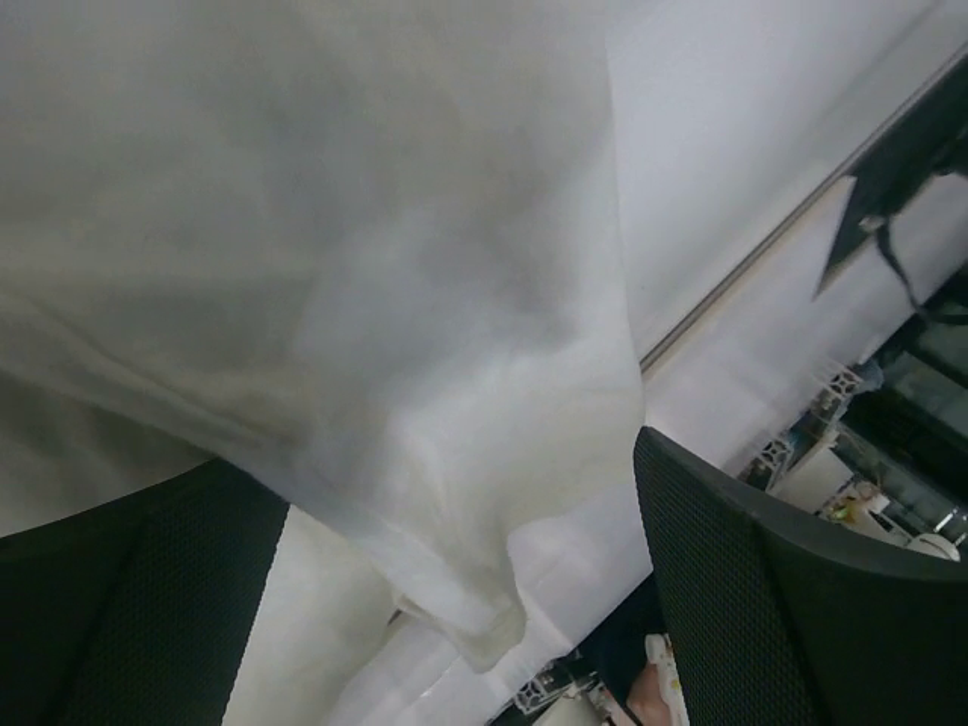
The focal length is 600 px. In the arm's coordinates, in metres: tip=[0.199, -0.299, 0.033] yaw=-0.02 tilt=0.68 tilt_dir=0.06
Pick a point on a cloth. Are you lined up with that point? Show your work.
Cloth: pixel (310, 230)
Where the gripper would land if it went straight down: (411, 383)
Error right in the image ≈ -0.015 m
Error up in the image ≈ 0.053 m
Image right, in the arm's axes = (cos(yaw), sin(yaw)) = (cos(-0.02), sin(-0.02)) = (1.000, -0.020)
Image up, in the arm's axes = (-sin(yaw), cos(yaw)) = (0.020, 1.000)
Move = error right × image right + error up × image up = -0.015 × (1.000, -0.020) + 0.053 × (0.020, 1.000) = (-0.014, 0.053) m
Target = tip + move = (0.199, -0.299) + (-0.014, 0.053) = (0.185, -0.246) m
Distance to move = √((-0.014)² + 0.053²) = 0.055 m
Lined up (within 0.02 m)? 0.055 ≥ 0.02, so no
